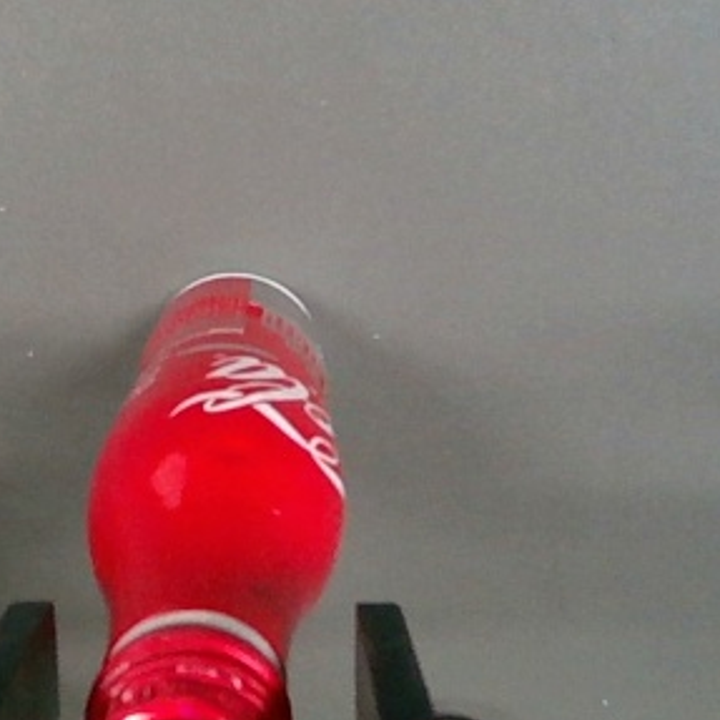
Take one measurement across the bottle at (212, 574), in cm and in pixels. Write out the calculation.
Actual span ≈ 4.2 cm
Endpoints: (90, 546), (315, 598)
Apparent span = sqrt((315 - 90)^2 + (598 - 546)^2) = 231 px
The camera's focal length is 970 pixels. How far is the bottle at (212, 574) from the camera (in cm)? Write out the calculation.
Depth = focal length * actual span / apparent span = 970 * 4.2 / 231 = 17.6 cm
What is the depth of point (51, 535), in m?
0.315
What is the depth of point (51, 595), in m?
0.320
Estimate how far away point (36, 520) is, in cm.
31.3
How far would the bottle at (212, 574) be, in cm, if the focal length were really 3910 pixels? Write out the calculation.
Depth = focal length * actual span / apparent span = 3910 * 4.2 / 231 = 71.1 cm
